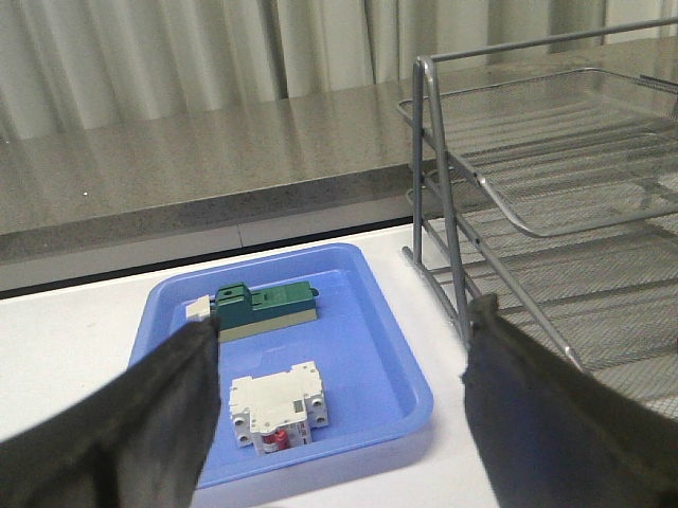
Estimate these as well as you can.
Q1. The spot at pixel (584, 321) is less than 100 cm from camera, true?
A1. yes

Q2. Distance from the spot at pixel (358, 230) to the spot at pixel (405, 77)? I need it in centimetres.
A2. 62.4 cm

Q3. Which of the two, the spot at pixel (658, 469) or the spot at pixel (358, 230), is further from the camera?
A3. the spot at pixel (358, 230)

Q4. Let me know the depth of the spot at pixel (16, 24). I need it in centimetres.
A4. 109.5 cm

